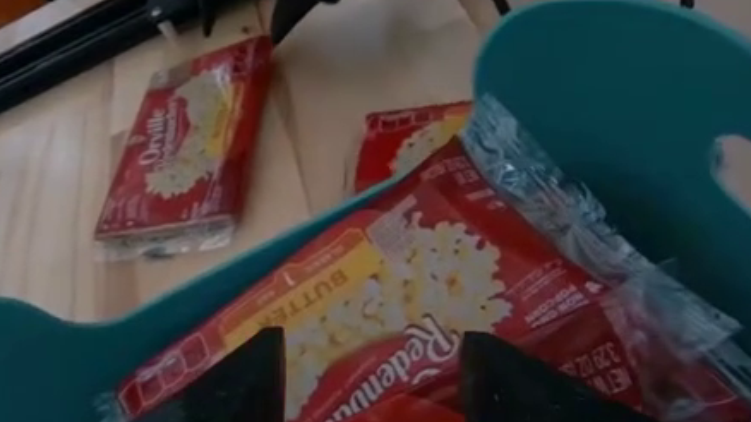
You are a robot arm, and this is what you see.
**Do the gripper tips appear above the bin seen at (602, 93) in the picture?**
no

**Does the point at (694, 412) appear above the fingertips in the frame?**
no

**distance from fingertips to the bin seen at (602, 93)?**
~12.5cm

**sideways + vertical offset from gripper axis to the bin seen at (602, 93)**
right: 7.6cm / up: 4.5cm

